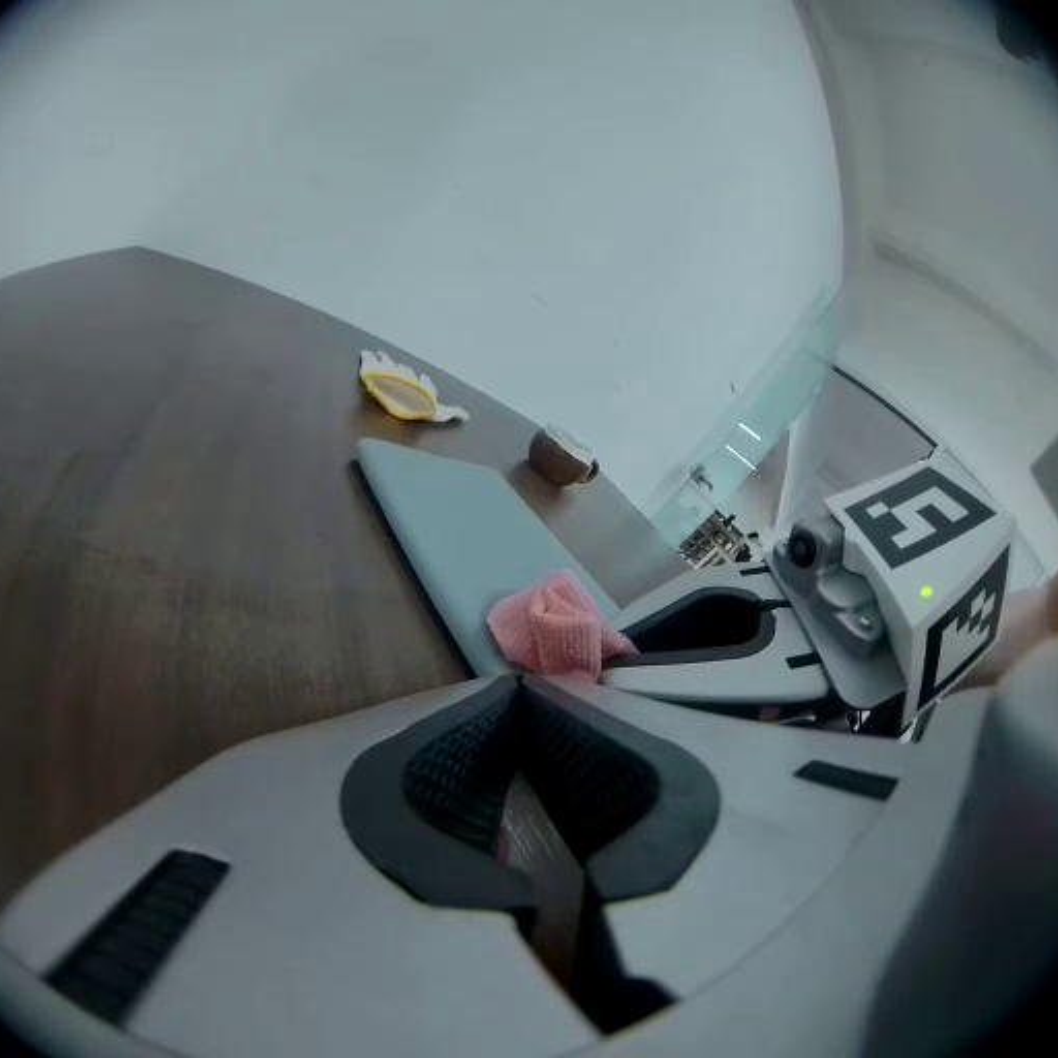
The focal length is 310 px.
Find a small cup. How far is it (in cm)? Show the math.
Location: (563, 457)
Edges: (531, 438), (587, 480)
Size in the image = √((587 − 531)² + (480 − 438)²) = 70 px
True size ≈ 11.3 cm
Distance = focal length × true size ÷ size in the image = 310 × 11.3 ÷ 70 = 50.0 cm
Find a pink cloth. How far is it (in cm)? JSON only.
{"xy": [552, 627], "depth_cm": 12.5}
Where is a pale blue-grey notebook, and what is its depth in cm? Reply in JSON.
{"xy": [465, 527], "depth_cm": 20.4}
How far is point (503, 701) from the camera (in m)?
0.095
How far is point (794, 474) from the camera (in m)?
2.901
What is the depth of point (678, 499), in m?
1.582
